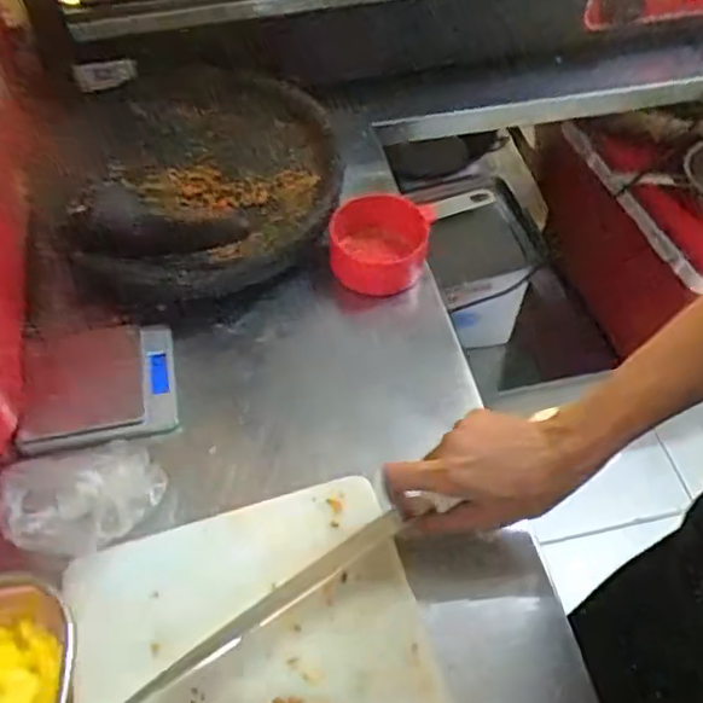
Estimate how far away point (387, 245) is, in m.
0.649
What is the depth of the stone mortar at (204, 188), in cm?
70.8
